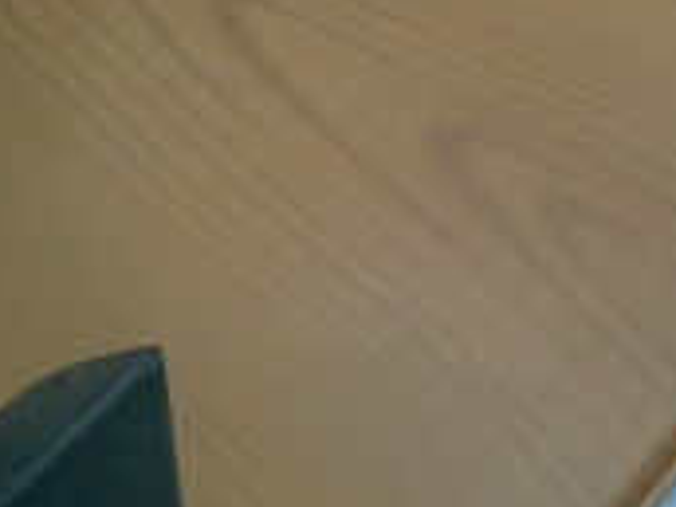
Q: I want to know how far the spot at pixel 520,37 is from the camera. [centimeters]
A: Maybe 25.9 cm.
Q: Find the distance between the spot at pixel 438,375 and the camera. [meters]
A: Looks like 0.202 m.
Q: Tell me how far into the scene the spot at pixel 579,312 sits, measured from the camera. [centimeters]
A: The camera is 20.2 cm from the spot at pixel 579,312.
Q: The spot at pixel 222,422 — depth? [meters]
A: Looks like 0.208 m.
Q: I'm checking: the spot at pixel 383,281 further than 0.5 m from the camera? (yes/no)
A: no
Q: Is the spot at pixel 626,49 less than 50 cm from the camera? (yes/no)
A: yes
